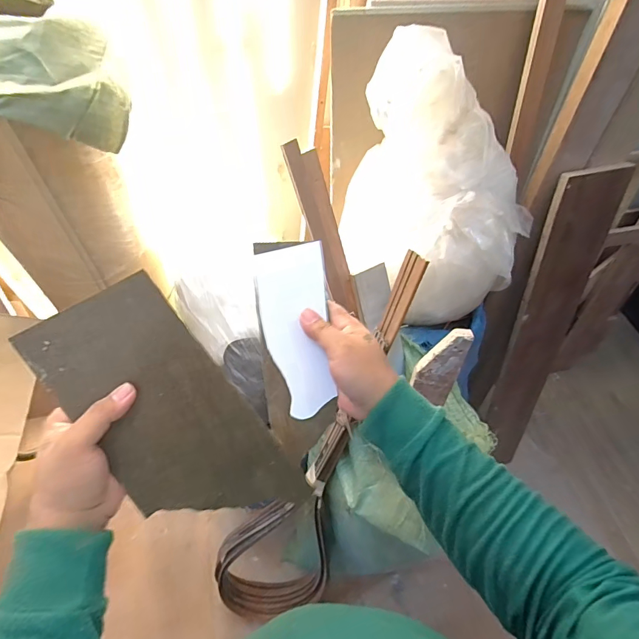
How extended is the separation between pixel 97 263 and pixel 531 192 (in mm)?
918

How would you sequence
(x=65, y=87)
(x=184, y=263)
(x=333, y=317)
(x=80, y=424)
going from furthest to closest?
(x=184, y=263) → (x=65, y=87) → (x=333, y=317) → (x=80, y=424)

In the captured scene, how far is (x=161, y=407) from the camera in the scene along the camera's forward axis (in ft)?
1.203

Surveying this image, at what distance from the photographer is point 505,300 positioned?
1.005 metres

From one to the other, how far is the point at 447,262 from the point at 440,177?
15.8 centimetres

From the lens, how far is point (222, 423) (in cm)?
38.7

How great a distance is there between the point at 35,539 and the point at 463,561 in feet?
1.142

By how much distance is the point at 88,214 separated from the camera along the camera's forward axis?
764 mm

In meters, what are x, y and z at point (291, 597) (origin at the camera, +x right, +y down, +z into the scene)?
(-0.077, 0.778, 1.113)

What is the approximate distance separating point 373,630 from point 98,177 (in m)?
0.809

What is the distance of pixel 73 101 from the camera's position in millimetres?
571

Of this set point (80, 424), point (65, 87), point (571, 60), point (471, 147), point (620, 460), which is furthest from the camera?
point (620, 460)

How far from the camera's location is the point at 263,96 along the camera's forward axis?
94.7 cm

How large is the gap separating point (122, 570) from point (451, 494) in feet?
3.672

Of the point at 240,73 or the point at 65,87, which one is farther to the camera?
the point at 240,73

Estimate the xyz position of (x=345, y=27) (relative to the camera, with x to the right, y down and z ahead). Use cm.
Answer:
(5.0, -55.2, 75.3)

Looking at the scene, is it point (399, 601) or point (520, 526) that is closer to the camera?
point (520, 526)

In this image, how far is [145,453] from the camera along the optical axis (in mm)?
363

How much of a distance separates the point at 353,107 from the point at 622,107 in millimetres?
495

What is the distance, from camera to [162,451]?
1.208ft

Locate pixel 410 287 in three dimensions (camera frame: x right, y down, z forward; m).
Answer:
(0.149, -0.053, 0.651)

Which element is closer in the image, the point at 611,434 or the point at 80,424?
the point at 80,424

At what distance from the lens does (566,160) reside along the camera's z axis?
0.772 m
